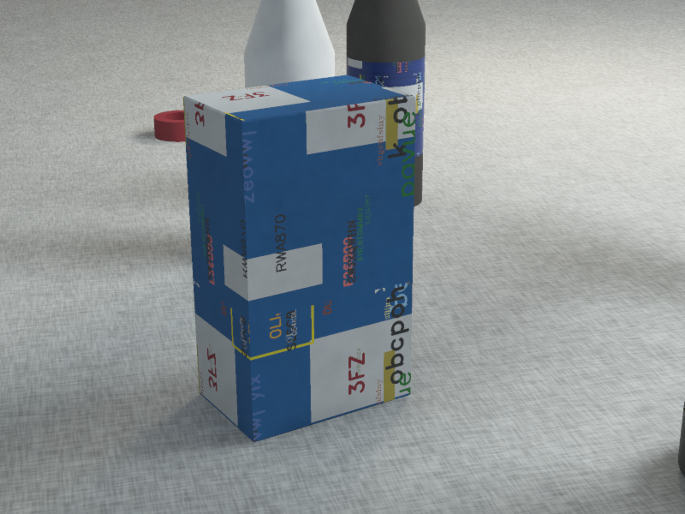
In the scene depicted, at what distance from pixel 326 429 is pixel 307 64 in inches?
10.59

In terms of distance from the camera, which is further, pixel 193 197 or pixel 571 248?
pixel 571 248

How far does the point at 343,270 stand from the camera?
1.779 feet

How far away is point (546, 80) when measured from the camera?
1.333m

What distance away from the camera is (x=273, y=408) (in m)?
0.544

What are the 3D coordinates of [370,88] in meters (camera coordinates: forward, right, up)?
(0.550, 0.013, 0.081)

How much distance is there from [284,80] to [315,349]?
0.790ft

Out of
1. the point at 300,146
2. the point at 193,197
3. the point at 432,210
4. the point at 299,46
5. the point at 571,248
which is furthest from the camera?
the point at 432,210

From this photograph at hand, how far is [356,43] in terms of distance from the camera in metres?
0.842

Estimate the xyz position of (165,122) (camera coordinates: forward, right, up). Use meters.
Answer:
(1.073, -0.167, 0.127)

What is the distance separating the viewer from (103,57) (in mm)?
1485

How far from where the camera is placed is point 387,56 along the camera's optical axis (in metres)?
0.835

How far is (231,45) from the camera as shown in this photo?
1.564 m

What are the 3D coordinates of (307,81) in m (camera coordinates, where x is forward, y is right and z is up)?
(0.565, -0.017, 0.087)

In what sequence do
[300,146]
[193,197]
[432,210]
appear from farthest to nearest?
[432,210] → [193,197] → [300,146]

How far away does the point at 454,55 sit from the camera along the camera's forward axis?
1490mm

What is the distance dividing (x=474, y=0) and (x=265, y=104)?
5.007 ft

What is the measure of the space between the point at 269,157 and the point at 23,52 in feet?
3.671

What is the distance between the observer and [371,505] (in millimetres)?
493

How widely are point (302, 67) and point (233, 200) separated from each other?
0.236 meters

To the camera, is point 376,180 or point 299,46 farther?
point 299,46

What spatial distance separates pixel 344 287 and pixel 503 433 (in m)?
0.105

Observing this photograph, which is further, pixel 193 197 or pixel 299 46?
pixel 299 46
